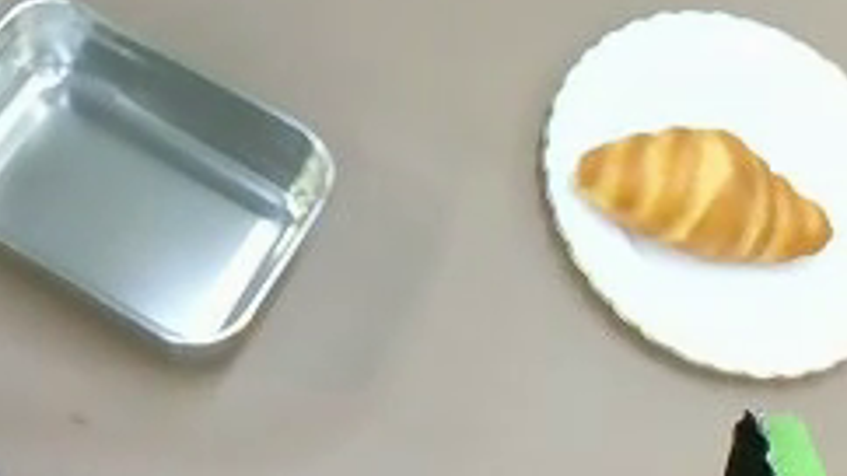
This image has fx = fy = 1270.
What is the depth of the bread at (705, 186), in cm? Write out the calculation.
Physical span ≈ 6.6 cm
Endpoints: (705, 131), (705, 257)
Apparent span = 257 - 131 = 126 px
Distance = focal length × physical span / apparent span = 1270 × 6.6 / 126 = 66.5 cm
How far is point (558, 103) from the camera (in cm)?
67.3
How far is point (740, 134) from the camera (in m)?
0.65
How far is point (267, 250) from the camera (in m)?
0.62
